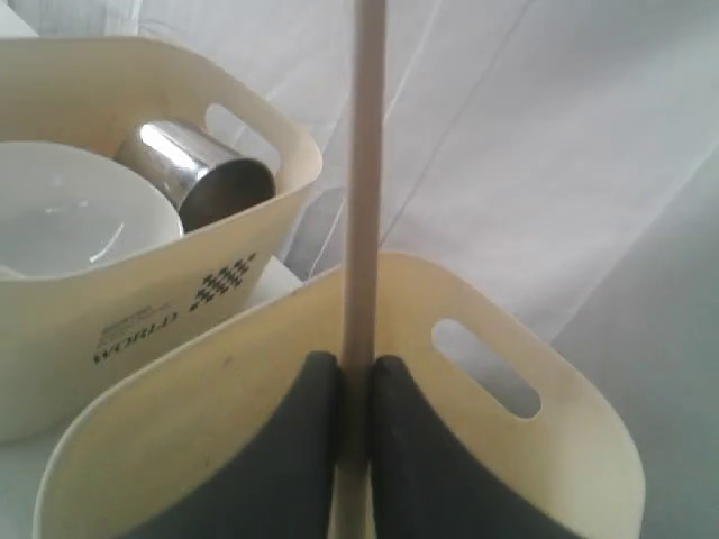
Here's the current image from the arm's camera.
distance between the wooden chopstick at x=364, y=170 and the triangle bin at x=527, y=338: 10.3 inches
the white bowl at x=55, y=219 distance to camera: 12.6 inches
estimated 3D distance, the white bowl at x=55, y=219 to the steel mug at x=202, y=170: 3.6 inches
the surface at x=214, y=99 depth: 17.1 inches
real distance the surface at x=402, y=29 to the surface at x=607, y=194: 8.1 inches
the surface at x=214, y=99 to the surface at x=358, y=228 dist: 14.2 inches
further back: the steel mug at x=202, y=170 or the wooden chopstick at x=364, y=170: the steel mug
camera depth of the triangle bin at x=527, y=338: 13.3 inches
